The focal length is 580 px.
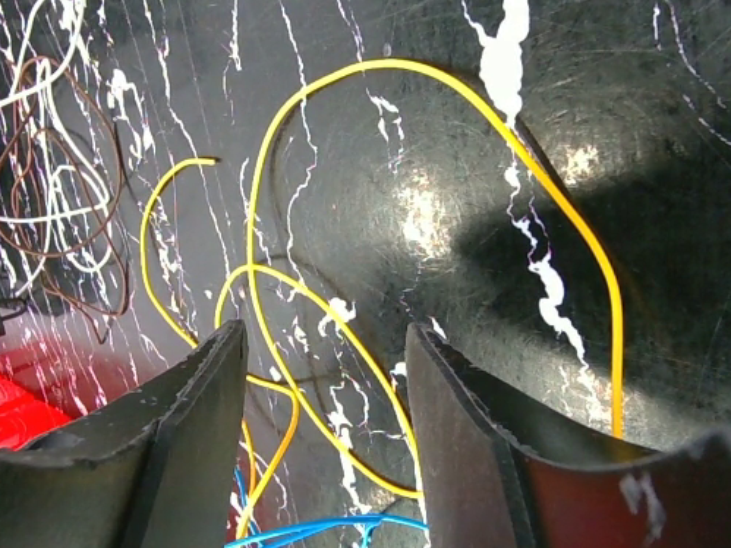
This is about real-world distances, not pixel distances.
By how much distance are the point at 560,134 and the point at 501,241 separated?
0.098ft

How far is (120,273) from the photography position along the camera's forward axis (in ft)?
1.01

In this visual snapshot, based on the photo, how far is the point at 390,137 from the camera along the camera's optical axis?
0.16 m

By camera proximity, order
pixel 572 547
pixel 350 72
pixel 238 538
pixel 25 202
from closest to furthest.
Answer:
pixel 572 547
pixel 350 72
pixel 238 538
pixel 25 202

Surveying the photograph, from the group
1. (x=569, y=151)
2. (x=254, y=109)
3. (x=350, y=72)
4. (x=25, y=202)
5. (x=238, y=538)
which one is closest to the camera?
(x=569, y=151)

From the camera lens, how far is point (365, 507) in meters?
0.22

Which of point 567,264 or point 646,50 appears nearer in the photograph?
point 646,50

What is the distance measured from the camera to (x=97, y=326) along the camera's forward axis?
0.36 meters

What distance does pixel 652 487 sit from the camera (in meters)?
0.04

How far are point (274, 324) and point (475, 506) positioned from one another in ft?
0.49

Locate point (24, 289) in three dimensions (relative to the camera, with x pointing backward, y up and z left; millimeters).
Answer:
(-457, -13, 282)

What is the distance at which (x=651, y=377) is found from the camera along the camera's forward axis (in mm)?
130

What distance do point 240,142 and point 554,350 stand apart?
12.7cm

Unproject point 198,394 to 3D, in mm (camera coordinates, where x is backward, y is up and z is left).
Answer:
(-94, -20, 28)

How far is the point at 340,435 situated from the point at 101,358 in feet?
0.76

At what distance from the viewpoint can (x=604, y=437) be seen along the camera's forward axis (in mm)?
77

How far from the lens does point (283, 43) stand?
173 mm

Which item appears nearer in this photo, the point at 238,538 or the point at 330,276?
the point at 330,276

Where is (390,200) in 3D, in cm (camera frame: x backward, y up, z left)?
(-16.5, 2.1, -0.7)

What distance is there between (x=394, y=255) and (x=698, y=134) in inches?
3.29

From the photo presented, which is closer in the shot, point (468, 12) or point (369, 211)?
point (468, 12)

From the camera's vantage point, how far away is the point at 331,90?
0.546 ft

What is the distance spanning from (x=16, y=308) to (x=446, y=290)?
1.517ft
